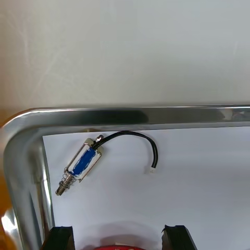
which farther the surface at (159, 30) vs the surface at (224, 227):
surface at (224, 227)
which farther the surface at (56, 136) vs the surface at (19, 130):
surface at (56, 136)
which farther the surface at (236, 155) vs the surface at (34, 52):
surface at (236, 155)
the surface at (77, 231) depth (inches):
7
